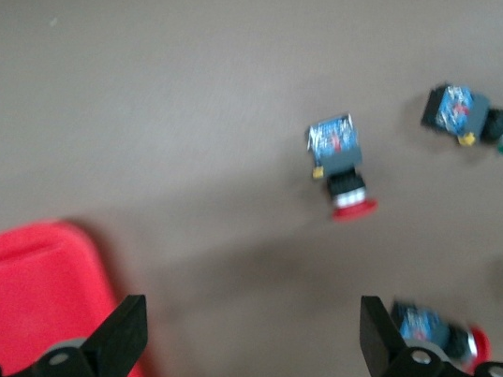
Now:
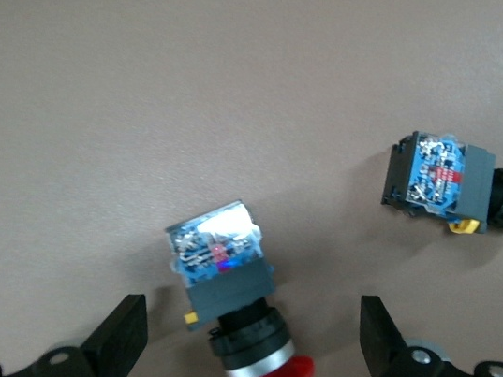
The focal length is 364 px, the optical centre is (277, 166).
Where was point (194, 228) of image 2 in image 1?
[323, 126]
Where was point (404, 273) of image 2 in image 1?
[428, 164]
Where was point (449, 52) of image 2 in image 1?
[476, 30]
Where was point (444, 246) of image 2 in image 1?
[454, 152]
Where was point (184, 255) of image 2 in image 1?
[317, 141]
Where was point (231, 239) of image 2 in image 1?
[342, 134]
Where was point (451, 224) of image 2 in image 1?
[459, 138]
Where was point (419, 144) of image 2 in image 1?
[447, 91]
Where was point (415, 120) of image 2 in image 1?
[448, 73]
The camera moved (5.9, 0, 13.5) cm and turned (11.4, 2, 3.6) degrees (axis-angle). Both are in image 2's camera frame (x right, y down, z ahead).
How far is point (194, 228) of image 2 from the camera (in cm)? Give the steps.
In image 1: (323, 126)
Lens distortion: small
Without the rotation = (323, 126) rotated by (-11.4, -2, -3.6) degrees = (310, 196)
Parallax in x = 310 - 194 = 116 px
Pixels from centre = 310 - 277 = 33 px
Depth = (focal length × move right - pixels from centre × move ahead) / parallax = (364 × 5.9 - 33 × 13.5) / 116 = (2147.6 - 445.5) / 116 = 1702.1 / 116 = 14.7 cm
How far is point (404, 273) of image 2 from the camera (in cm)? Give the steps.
In image 1: (428, 164)
Lens distortion: small
Without the rotation = (428, 164) rotated by (-11.4, -2, -3.6) degrees = (417, 228)
Parallax in y = 228 - 273 = -45 px
Pixels from centre = 228 - 166 = 62 px
Depth = (focal length × move down - pixels from centre × move ahead) / parallax = (364 × 0 - 62 × 13.5) / (-45) = (0 - 837) / (-45) = -837 / (-45) = 18.6 cm
